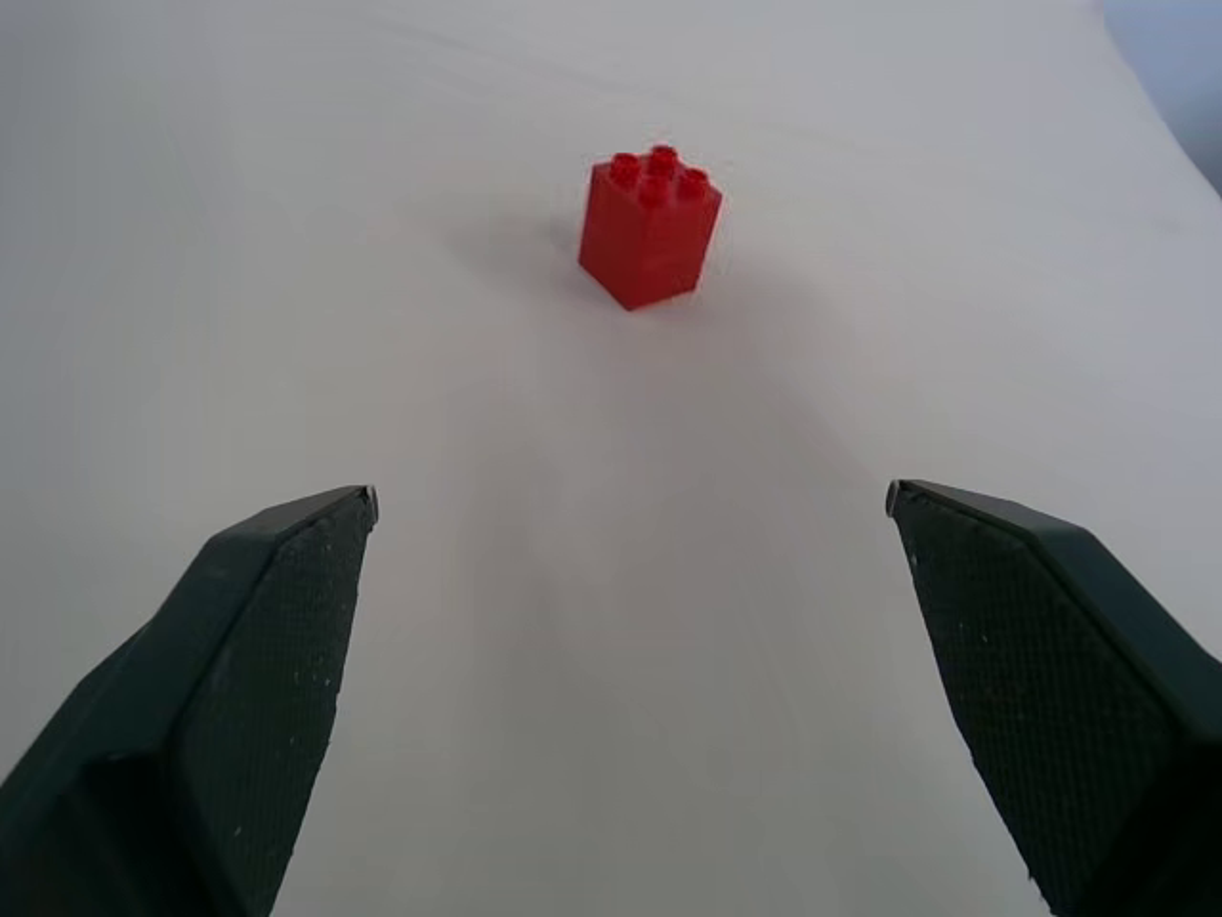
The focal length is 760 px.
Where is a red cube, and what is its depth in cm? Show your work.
Position in the image: (650, 226)
Opposite edges: (634, 309), (664, 145)
Size in pixels = sqrt((664 - 634)^2 + (309 - 145)^2) = 167 px
Real size: about 5.2 cm
Depth = focal length * real size / size in pixels = 760 * 5.2 / 167 = 23.7 cm
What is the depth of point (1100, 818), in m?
0.06
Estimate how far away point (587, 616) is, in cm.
15.8
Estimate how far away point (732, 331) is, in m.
0.25
